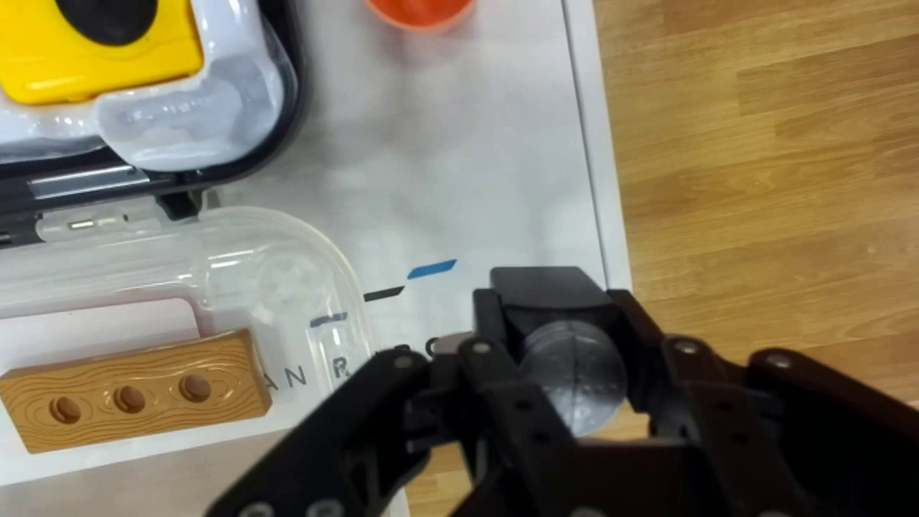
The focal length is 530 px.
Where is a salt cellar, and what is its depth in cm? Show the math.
Pixel: (574, 373)
Opposite edges: (540, 327), (614, 412)
Size in the image = √((614 − 540)² + (412 − 327)²) = 113 px
Physical size ≈ 3.0 cm
Distance from the camera = focal length × physical size / size in the image = 530 × 3.0 / 113 = 14.1 cm
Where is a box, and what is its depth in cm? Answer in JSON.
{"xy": [278, 278], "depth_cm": 22.3}
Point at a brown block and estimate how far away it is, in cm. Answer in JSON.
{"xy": [136, 391], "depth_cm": 22.9}
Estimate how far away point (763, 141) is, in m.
0.31
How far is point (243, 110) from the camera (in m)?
0.17
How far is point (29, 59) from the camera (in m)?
0.15
